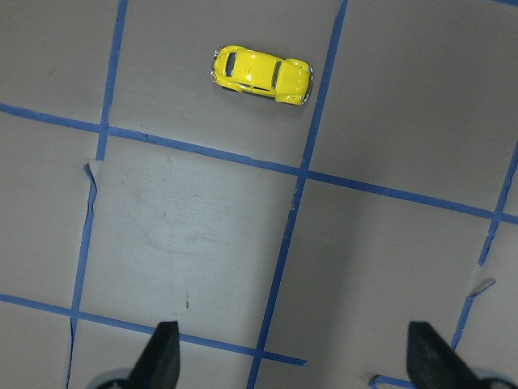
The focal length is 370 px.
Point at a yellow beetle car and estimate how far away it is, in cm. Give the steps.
Location: (239, 69)
Edges: (212, 63), (312, 86)
Size in the image = √((312 − 212)² + (86 − 63)²) = 103 px
Actual size ≈ 11.4 cm
Distance = focal length × actual size ÷ size in the image = 370 × 11.4 ÷ 103 = 41.0 cm
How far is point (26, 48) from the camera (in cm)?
42.9
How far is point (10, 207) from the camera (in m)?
0.46
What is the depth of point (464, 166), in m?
0.45
